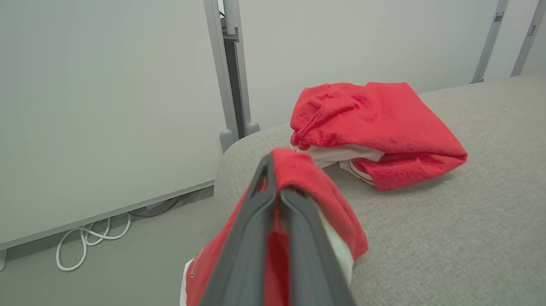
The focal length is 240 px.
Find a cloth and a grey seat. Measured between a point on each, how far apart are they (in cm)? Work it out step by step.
Cloth: at (367, 128), depth ~ 22.6 cm
Grey seat: at (477, 259), depth ~ 18.3 cm
Gap in the image plane ~ 13.3 cm
Depth gap = 22.6 - 18.3 = 4.3 cm
Straight-line distance = sqrt(gap in the image plane**2 + depth gap**2) = sqrt(13.3**2 + 4.3**2) = 14.0 cm
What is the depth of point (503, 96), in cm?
46.4
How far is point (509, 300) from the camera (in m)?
0.16
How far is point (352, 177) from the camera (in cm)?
27.8
